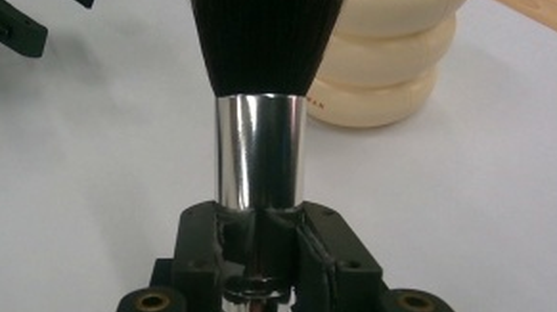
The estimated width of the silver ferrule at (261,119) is 1.9 cm.
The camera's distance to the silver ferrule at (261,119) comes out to 8.9 cm.
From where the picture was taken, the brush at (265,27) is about 8.0 cm away.
